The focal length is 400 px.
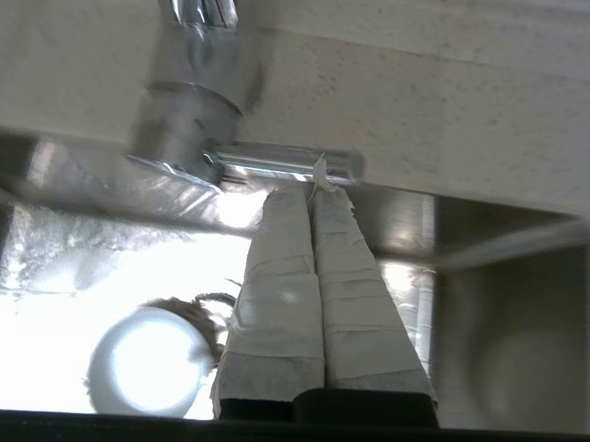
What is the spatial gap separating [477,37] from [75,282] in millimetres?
438

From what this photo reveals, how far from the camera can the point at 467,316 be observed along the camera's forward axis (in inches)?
15.37

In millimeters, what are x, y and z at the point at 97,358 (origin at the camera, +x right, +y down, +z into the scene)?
(-209, 145, 402)

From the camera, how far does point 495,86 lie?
0.870 ft

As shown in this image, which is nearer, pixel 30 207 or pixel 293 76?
pixel 293 76

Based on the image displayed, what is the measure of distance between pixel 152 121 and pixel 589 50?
28.9 cm

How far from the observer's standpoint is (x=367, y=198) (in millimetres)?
276

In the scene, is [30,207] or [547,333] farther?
[30,207]

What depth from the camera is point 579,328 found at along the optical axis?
26.6cm

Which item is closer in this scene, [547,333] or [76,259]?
[547,333]

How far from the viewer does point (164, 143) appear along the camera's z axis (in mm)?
162

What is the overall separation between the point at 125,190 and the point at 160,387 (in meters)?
0.221

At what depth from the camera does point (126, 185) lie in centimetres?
32.0

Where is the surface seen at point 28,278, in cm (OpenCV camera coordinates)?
(-29.4, 6.3, 41.5)

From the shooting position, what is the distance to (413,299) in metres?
0.457

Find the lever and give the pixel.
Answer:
[278,162]

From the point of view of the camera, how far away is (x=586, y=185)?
254mm

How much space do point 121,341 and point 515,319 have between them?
374 millimetres
